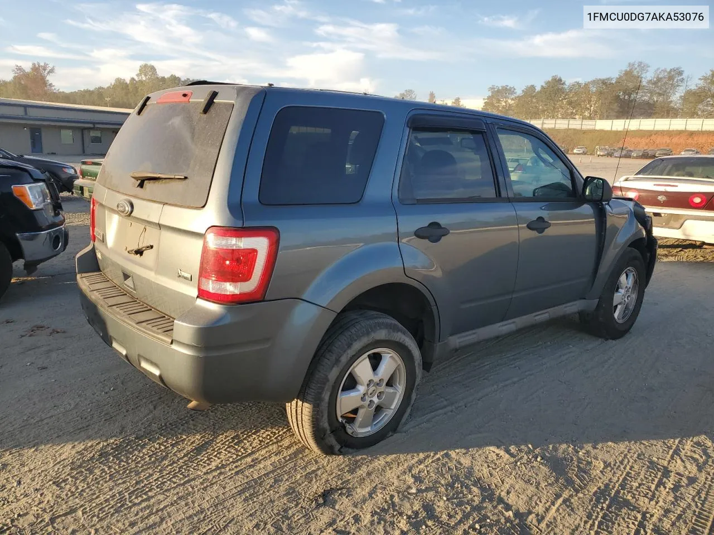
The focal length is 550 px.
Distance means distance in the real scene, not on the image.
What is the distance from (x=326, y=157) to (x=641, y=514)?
2370 millimetres

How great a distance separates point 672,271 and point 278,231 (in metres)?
7.41

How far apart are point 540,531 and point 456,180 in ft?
6.63

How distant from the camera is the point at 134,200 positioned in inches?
117

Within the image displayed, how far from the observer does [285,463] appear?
295 centimetres

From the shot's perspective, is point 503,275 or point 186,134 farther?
point 503,275

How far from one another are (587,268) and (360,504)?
2831mm

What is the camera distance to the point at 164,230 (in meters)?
2.72

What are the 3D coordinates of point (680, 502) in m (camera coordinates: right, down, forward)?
(1.64, 1.20, 2.77)

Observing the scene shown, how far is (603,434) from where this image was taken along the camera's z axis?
3.38 meters

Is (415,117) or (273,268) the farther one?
(415,117)

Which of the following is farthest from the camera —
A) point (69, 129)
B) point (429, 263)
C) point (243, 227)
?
point (69, 129)

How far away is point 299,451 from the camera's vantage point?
307 centimetres

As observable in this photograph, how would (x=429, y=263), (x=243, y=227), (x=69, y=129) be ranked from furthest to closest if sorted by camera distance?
(x=69, y=129)
(x=429, y=263)
(x=243, y=227)

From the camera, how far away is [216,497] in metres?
2.65

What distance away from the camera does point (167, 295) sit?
8.92ft

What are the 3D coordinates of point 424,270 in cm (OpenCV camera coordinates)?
(39, 1, 315)

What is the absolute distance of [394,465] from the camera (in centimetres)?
297

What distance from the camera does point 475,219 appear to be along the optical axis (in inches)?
136

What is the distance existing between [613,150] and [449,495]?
6481 centimetres

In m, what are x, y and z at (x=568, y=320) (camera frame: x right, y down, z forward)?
(2.15, 0.54, 5.56)

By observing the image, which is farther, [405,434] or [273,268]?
[405,434]

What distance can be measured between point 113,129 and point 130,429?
44671 mm
